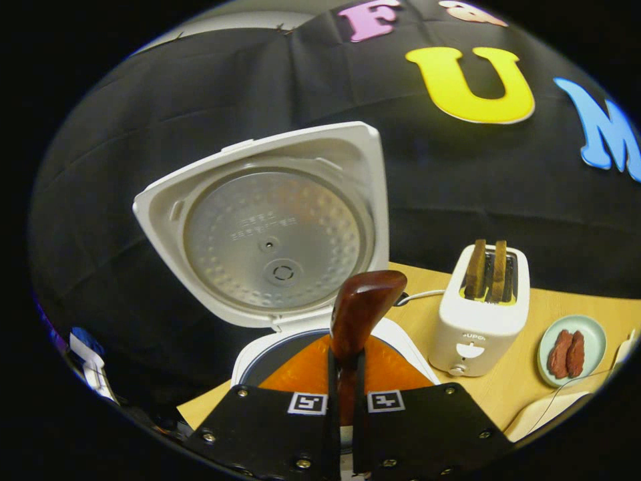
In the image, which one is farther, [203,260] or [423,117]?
[423,117]

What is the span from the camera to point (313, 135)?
14.5cm

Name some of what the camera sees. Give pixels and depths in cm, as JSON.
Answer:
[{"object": "toaster", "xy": [482, 314], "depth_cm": 20.1}, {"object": "wooden spoon", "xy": [357, 314], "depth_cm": 8.8}]

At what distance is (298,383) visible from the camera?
0.258 ft

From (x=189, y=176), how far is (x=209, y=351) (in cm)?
87.6

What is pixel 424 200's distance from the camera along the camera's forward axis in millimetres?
594

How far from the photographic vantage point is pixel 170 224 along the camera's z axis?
0.17 metres

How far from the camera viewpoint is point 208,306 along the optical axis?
0.23m

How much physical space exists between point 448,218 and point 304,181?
55.6 cm

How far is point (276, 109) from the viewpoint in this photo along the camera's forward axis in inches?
28.68

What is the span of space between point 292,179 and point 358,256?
4.76 inches

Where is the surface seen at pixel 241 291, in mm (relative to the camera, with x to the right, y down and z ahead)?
(-99, 70, 246)

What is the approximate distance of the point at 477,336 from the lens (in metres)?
0.20

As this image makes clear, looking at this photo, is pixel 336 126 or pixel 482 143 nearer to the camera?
pixel 336 126

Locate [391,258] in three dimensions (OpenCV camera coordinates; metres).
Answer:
(0.264, 0.078, 0.763)

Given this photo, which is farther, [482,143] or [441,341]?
[482,143]

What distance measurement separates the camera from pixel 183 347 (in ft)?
2.03

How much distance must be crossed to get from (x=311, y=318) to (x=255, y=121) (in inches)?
32.01
